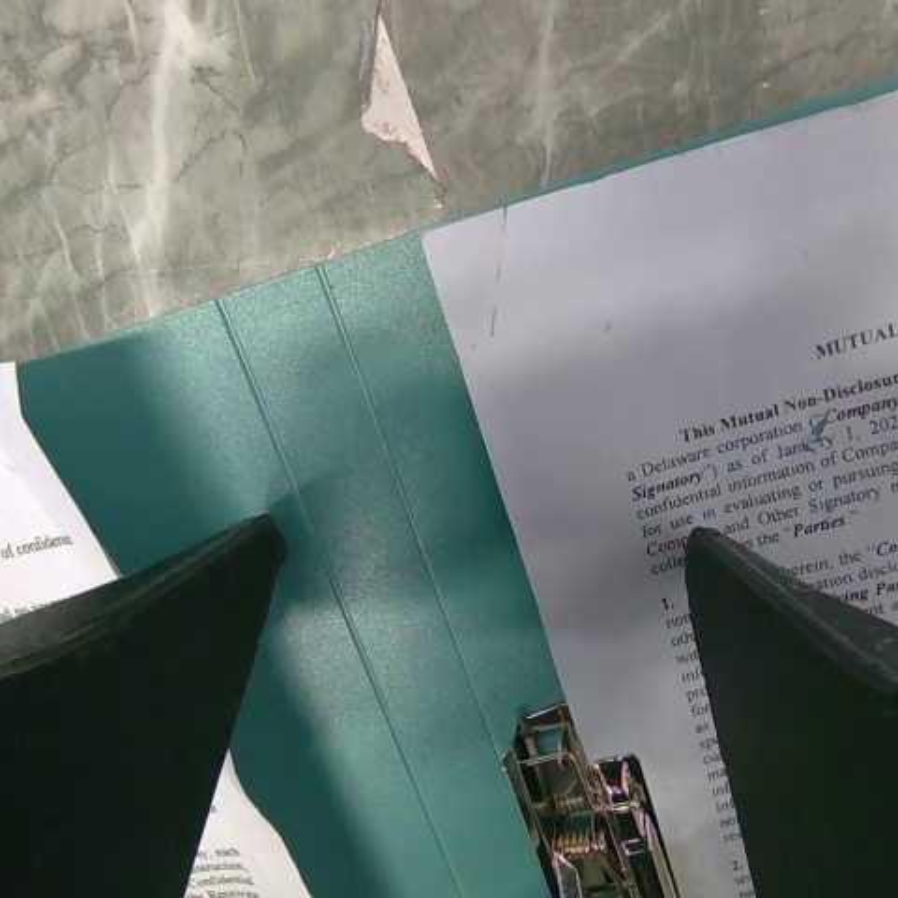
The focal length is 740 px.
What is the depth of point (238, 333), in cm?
14.1
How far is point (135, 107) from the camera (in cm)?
13.2
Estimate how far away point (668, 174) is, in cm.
13.3
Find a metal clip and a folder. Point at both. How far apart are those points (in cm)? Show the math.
Metal clip: pixel (586, 809), depth ~ 16.4 cm
Folder: pixel (304, 397), depth ~ 14.4 cm
Gap in the image plane ~ 10.8 cm
Depth gap = 16.4 - 14.4 = 2.0 cm
Distance = sqrt(gap in the image plane**2 + depth gap**2) = sqrt(10.8**2 + 2.0**2) = 11.0 cm
